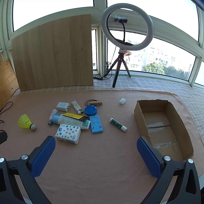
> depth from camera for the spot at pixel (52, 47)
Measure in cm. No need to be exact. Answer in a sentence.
The spot at pixel (52, 47) has a depth from the camera of 42 cm.
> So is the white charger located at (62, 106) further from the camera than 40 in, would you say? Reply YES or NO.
NO
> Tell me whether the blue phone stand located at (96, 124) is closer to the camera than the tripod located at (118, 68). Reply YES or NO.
YES
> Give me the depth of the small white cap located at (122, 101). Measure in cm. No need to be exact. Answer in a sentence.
The small white cap located at (122, 101) lies at roughly 43 cm from the camera.
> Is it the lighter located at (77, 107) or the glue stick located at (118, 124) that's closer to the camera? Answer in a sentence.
Of the lighter located at (77, 107) and the glue stick located at (118, 124), nearest the camera position is the glue stick.
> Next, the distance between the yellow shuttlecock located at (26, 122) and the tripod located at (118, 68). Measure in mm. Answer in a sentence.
Measured in 3D, the distance from the yellow shuttlecock located at (26, 122) to the tripod located at (118, 68) is 514 mm.
